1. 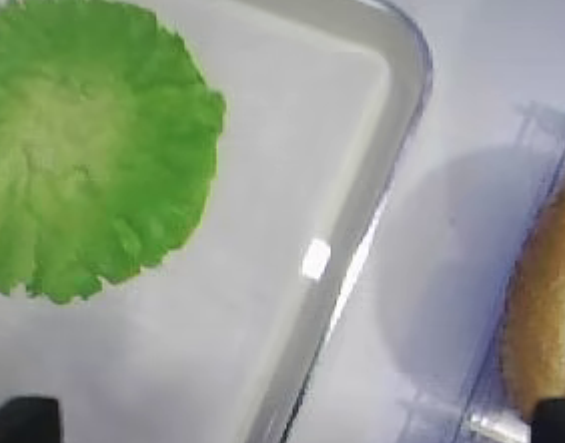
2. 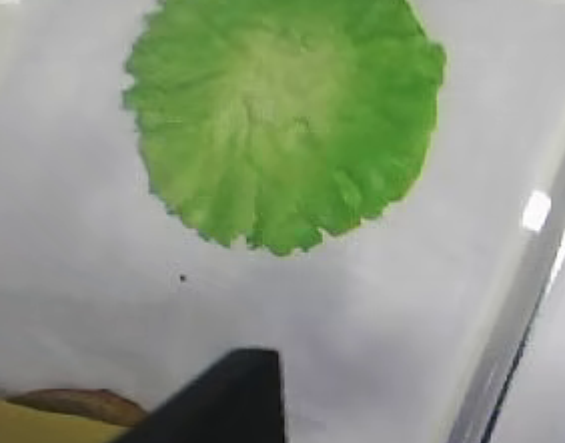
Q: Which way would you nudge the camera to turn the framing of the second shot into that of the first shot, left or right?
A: right
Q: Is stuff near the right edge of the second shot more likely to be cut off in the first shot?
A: no
